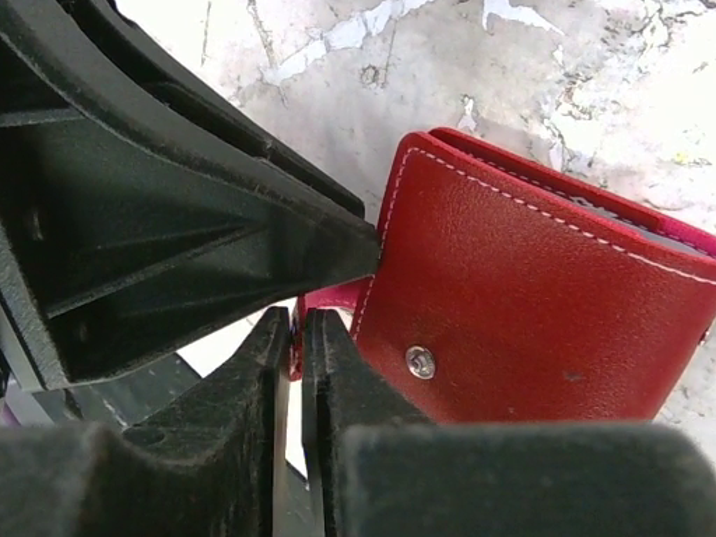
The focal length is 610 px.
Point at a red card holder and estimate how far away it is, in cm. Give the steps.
Position in the image: (557, 290)
Endpoints: (383, 250), (681, 370)
Size in pixels = sqrt((681 - 383)**2 + (370 - 250)**2) = 321 px
Physical size ~ 6.9 cm
Distance from the camera = focal length * physical size / size in pixels = 610 * 6.9 / 321 = 13.1 cm
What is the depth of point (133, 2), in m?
0.213
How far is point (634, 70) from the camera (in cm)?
12.2
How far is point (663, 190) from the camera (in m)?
0.125
